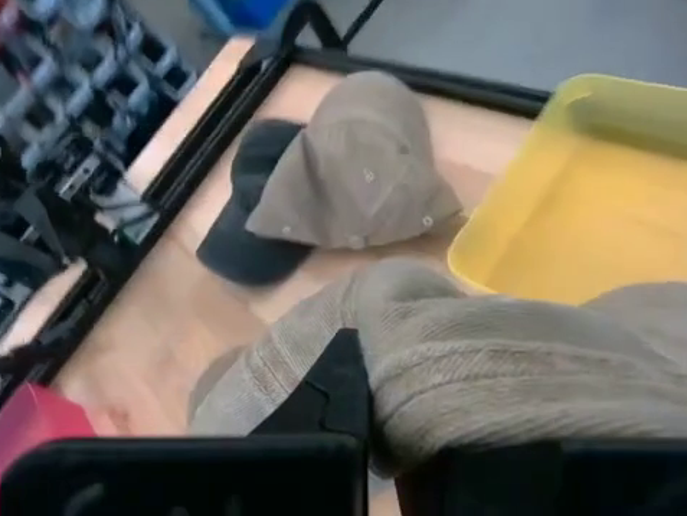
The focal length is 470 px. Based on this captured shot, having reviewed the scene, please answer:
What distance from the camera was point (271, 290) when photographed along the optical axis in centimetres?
49.4

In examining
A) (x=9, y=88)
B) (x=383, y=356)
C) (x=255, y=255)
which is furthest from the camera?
(x=9, y=88)

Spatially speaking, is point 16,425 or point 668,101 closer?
point 668,101

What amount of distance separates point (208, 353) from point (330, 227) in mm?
195

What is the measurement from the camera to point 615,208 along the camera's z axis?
1.207 ft

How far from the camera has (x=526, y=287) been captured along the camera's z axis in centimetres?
37.2

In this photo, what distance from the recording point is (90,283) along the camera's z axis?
62.4cm

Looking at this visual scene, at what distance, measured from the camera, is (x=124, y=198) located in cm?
64.6

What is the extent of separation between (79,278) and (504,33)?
5.191 ft

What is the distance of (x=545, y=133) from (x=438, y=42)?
1.593 metres

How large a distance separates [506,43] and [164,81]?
4.776ft

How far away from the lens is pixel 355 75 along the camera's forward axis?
0.492 m

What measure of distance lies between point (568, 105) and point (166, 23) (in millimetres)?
2777

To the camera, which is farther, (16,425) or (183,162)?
(183,162)

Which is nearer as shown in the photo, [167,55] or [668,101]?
[668,101]

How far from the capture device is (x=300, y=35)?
2.150 ft

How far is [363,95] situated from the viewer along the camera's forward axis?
0.464 metres

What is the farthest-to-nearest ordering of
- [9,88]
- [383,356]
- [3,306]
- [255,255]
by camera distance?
1. [9,88]
2. [255,255]
3. [3,306]
4. [383,356]

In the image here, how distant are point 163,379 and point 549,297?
39.9cm

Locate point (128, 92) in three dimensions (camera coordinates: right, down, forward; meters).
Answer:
(-0.959, -0.736, 2.045)

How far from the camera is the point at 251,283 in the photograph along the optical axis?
490 mm

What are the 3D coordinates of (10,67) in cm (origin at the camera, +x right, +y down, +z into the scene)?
(-129.2, -74.0, 175.4)

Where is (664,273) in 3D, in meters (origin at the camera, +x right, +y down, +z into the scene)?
(0.226, 0.011, 0.334)
